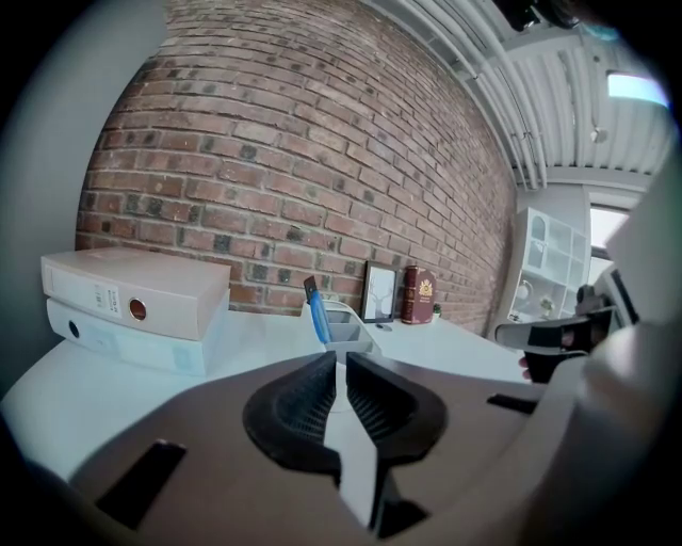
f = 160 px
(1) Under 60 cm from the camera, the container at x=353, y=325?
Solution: Yes
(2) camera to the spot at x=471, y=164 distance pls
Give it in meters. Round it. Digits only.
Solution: 0.76
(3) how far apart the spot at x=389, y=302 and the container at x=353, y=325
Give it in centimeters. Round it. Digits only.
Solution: 34
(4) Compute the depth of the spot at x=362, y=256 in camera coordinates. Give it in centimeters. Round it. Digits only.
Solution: 52
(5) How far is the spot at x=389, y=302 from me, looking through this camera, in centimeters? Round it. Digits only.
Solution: 57
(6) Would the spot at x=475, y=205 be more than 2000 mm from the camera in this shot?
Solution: No
